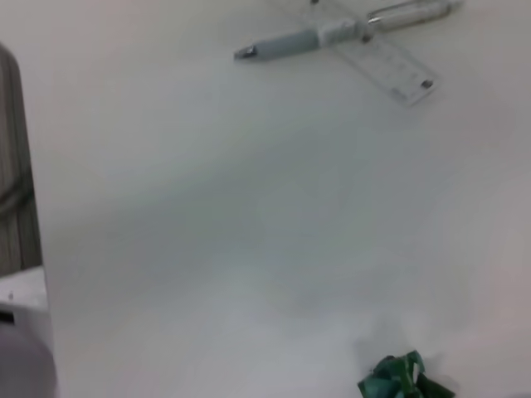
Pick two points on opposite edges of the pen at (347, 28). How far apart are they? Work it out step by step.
Real span ≈ 1.4 cm
Edges: (345, 18), (351, 39)
Span in the image = sqrt((351 - 345)^2 + (39 - 18)^2) = 22 px
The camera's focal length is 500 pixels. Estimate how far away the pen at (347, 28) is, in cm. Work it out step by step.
Depth = focal length * real span / span in the image = 500 * 1.4 / 22 = 31.8 cm
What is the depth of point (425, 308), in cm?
26.4
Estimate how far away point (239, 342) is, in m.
0.272
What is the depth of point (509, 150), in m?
0.287
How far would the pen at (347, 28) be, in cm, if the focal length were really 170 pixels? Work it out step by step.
Depth = focal length * real span / span in the image = 170 * 1.4 / 22 = 10.8 cm
